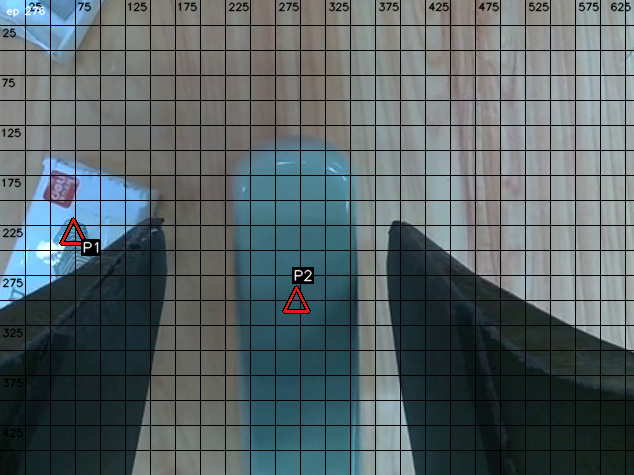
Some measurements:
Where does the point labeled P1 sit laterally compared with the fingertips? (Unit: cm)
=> 5.3 to the left
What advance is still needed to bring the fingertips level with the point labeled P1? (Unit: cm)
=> 0.8
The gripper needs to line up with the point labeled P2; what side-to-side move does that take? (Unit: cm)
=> 0.5 to the right
